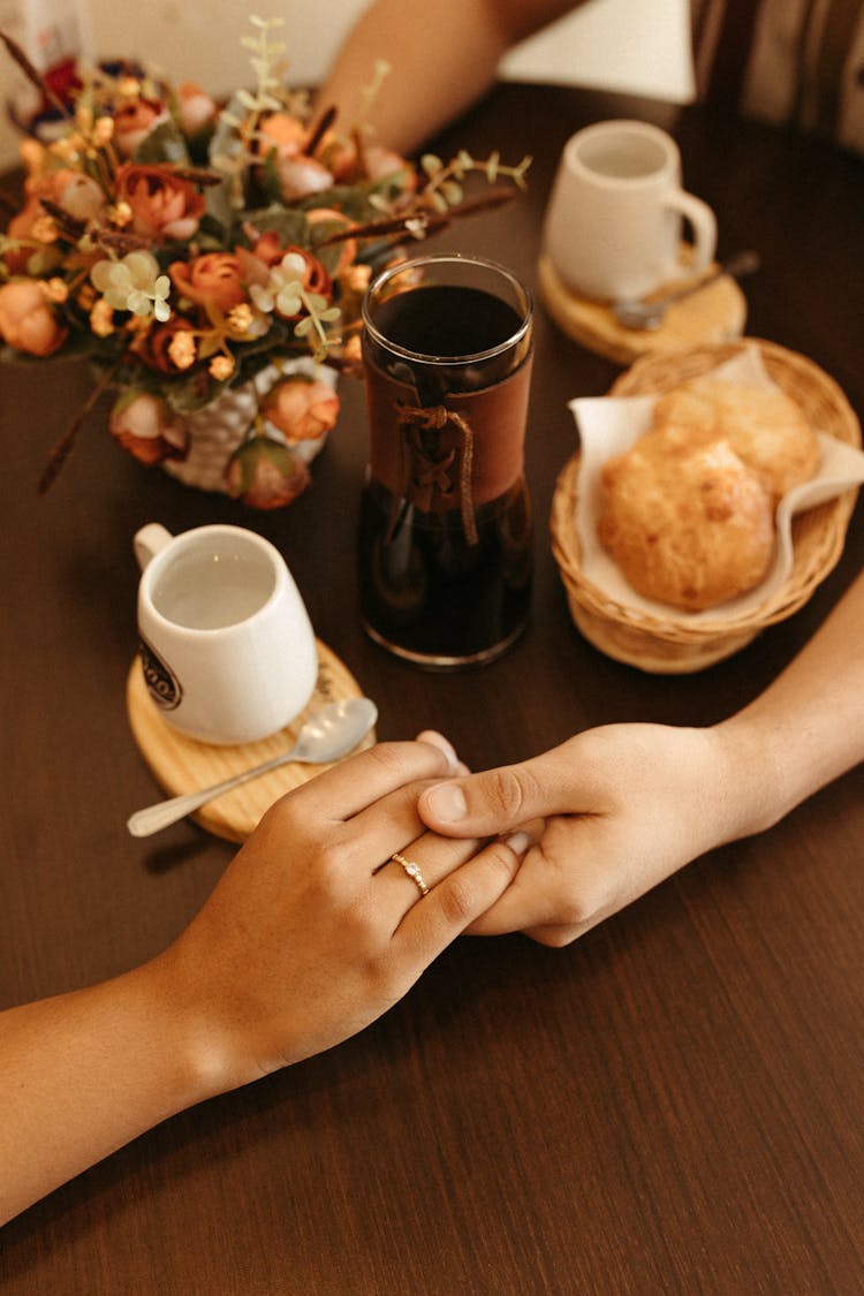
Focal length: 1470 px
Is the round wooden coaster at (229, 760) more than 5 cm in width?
yes
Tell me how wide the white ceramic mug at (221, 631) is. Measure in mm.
68 mm
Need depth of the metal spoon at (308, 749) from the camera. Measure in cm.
61.1 cm
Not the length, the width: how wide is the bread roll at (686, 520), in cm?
8.1 cm
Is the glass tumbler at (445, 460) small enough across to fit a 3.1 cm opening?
no
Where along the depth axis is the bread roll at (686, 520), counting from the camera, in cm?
63.6 cm
